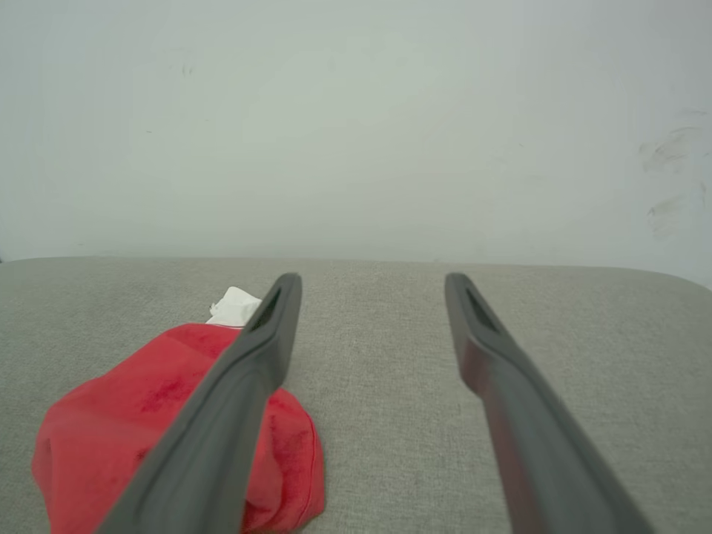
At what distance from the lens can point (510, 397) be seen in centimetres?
6.9

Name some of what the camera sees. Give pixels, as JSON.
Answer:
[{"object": "garment", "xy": [125, 422]}]

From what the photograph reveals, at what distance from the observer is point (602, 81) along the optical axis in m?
0.482

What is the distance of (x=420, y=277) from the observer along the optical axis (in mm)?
447

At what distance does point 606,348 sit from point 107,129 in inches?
32.23

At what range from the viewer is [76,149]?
0.685 metres

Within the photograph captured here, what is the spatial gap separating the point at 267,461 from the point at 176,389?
7.9 centimetres

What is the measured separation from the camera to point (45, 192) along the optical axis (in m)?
0.750

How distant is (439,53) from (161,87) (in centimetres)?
45.0

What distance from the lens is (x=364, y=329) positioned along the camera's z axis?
353mm

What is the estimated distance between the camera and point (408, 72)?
0.521 meters

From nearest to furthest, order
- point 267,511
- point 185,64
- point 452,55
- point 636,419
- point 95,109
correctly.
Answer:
point 267,511 < point 636,419 < point 452,55 < point 185,64 < point 95,109

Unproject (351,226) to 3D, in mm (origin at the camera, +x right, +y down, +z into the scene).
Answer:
(-7, -74, 658)

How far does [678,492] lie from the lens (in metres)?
0.208

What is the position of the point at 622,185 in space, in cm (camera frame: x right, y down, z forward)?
(41.5, -12.7, 53.9)

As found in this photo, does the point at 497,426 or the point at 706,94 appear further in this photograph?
the point at 706,94

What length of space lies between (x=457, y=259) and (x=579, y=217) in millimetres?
209
